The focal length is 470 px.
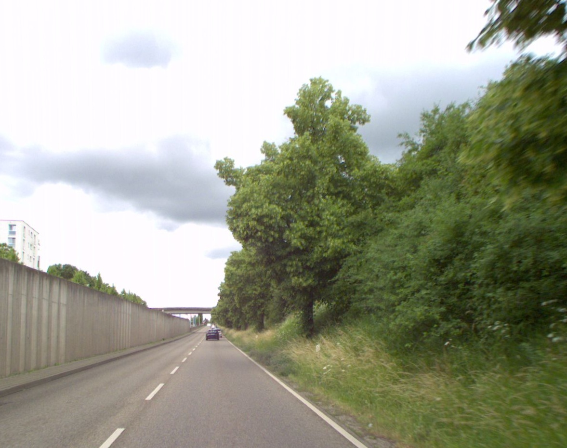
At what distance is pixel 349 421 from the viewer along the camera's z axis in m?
7.64

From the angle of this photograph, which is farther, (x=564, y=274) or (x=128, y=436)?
(x=564, y=274)

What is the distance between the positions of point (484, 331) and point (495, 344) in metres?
0.46

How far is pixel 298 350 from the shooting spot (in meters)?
13.8

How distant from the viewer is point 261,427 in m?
6.80

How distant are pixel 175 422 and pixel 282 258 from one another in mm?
12911

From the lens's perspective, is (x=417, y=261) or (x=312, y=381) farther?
(x=312, y=381)

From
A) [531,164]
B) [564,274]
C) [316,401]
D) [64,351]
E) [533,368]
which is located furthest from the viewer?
[64,351]

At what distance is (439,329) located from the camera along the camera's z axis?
9638 mm

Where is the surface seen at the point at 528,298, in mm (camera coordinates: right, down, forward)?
(3894, 1287, 8312)

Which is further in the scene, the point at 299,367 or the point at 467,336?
the point at 299,367

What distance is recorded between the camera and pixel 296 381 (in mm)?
13007

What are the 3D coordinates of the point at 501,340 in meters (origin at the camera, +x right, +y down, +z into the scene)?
(3.57, 1.99, 8.32)

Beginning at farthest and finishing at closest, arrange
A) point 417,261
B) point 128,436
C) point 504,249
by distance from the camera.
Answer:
point 417,261 → point 504,249 → point 128,436

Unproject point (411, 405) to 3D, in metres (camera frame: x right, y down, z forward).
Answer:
(2.14, 3.08, 8.00)

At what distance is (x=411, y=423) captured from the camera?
6.80 metres

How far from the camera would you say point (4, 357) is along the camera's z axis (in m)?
11.6

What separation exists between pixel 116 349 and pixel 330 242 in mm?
15717

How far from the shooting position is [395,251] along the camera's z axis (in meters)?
13.0

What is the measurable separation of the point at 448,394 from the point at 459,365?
108 inches

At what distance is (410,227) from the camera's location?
1294 cm

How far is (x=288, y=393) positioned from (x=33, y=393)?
243 inches

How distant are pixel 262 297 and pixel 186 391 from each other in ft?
98.0
